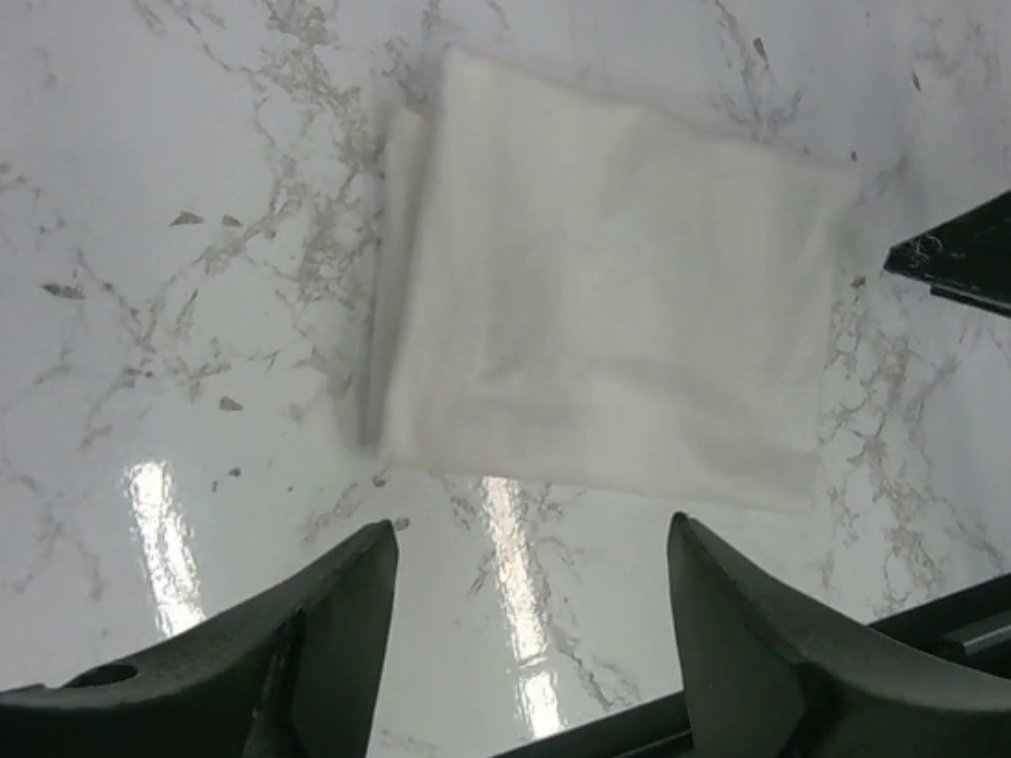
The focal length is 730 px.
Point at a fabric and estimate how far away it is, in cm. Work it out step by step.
Position in the image: (610, 276)
Endpoints: (574, 483), (631, 107)
Size in pixels = sqrt((631 - 574)**2 + (483 - 107)**2) = 380 px
Actual size ~ 21.2 cm
Distance = focal length * actual size / size in pixels = 730 * 21.2 / 380 = 40.7 cm
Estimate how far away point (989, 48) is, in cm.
51.9
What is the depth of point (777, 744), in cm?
8.5
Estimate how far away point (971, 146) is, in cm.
51.3
